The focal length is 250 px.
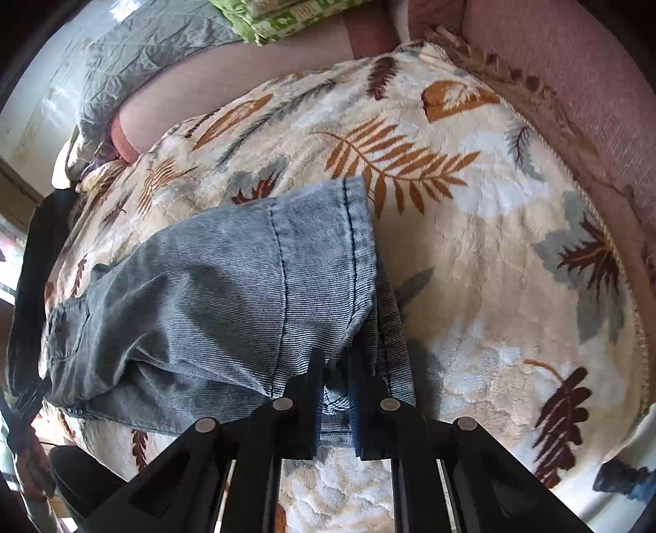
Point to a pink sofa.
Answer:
[554,62]

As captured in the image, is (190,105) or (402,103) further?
(190,105)

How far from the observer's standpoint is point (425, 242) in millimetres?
179

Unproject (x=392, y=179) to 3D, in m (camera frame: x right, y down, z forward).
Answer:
(0.055, -0.100, 0.211)

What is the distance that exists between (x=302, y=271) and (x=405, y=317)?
2.86 inches

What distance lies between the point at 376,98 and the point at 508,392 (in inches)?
14.14

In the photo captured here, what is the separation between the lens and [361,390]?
0.274 ft

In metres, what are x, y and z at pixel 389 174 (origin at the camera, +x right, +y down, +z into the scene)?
(0.053, -0.107, 0.214)

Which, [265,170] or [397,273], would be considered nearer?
[397,273]

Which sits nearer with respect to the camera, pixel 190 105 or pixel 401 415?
pixel 401 415

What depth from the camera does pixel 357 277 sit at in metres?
0.136

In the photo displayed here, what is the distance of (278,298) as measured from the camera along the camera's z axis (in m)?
0.146

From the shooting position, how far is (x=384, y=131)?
0.237 metres

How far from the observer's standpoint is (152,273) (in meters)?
0.173

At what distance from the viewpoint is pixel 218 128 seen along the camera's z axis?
13.81 inches

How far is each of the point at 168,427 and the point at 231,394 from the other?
7.6 cm

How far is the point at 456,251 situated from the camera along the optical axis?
16.9 centimetres

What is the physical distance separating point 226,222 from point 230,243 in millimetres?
20
